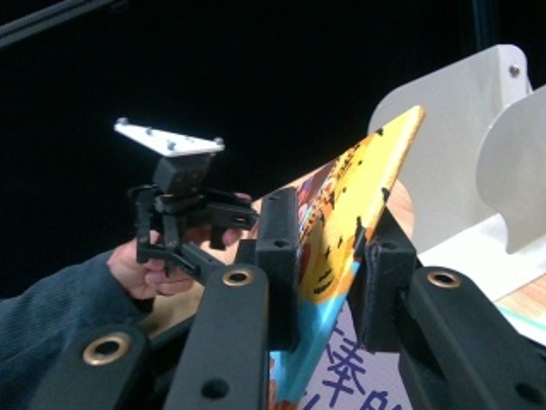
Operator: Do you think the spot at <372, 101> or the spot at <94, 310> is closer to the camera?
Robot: The spot at <94, 310> is closest.
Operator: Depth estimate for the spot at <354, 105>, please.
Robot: The spot at <354, 105> sits about 1233 mm away.
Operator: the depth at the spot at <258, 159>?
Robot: Maybe 1165 mm.
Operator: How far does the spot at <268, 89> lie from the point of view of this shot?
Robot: It's roughly 1105 mm from the lens.
